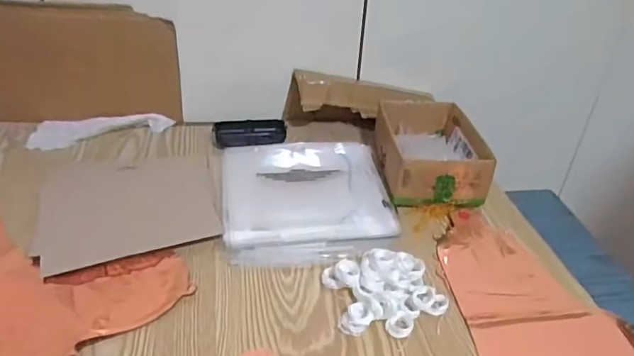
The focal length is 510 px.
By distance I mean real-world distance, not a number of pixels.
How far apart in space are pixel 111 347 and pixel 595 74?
0.935 meters

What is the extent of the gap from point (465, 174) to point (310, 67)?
1.101 ft

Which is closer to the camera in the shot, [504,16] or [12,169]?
[12,169]

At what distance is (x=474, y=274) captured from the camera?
56.4cm

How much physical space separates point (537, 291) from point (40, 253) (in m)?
0.541

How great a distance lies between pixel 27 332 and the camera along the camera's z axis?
46.7 centimetres

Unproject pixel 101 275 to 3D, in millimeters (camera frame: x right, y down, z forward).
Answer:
(-232, 105, 545)

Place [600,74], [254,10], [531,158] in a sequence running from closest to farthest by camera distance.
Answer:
[254,10] < [600,74] < [531,158]

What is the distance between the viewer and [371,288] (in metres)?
0.525

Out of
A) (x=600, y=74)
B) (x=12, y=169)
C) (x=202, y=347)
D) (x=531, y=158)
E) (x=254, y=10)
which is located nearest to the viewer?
(x=202, y=347)

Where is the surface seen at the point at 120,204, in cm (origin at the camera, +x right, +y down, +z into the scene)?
(-25.1, 3.4, 64.6)

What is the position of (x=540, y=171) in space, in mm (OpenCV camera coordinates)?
(472, -13, 1069)

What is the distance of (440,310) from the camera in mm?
513

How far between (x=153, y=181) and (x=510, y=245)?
47.1 cm

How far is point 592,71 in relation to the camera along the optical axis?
954 mm

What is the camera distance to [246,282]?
0.545 m

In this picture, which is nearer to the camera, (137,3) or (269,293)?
(269,293)

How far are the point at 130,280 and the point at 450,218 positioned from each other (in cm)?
39.8

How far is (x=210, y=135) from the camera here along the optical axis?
803mm

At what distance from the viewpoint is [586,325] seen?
49.7 centimetres

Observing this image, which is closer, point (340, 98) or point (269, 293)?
point (269, 293)

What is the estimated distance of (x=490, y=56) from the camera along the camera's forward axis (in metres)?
1.071

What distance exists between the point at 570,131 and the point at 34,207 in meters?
0.949
